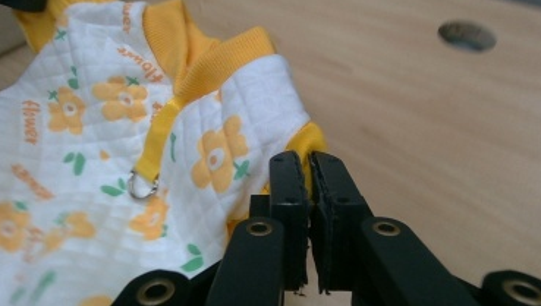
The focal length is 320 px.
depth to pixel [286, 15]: 315 millimeters
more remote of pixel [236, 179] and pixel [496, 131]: Pixel [496, 131]
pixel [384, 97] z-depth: 240 millimeters
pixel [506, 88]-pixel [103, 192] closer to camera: Pixel [103, 192]
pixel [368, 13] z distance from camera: 312 millimeters
